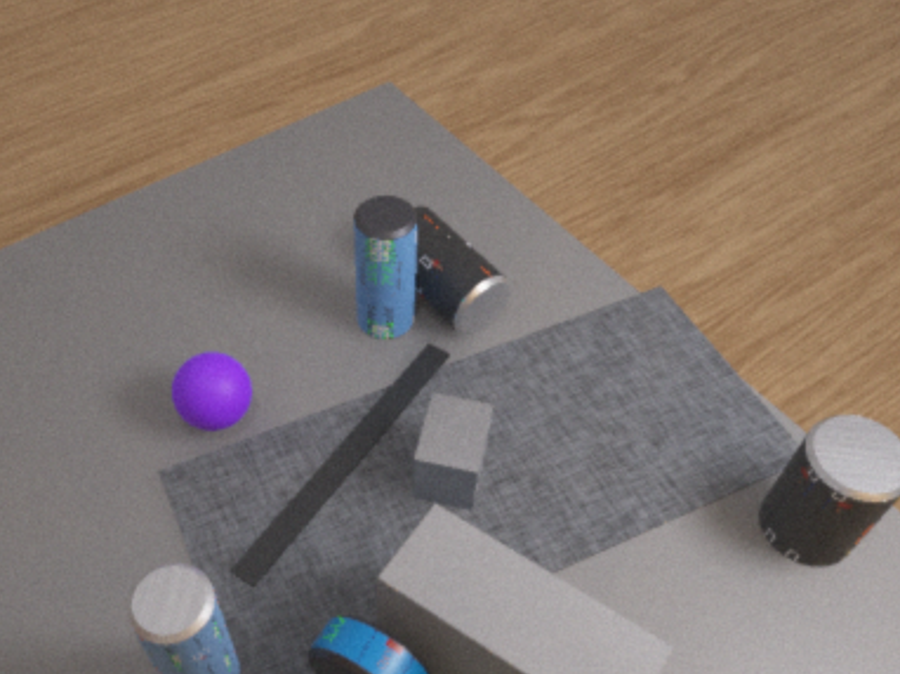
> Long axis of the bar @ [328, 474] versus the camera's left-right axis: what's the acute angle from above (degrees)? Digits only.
58
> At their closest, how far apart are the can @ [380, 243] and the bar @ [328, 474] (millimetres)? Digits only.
25
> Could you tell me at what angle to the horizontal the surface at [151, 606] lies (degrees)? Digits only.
0
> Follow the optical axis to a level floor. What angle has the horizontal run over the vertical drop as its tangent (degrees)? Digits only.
40
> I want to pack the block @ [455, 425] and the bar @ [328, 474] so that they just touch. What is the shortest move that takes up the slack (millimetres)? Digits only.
32
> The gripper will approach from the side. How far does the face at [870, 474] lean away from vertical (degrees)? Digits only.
90
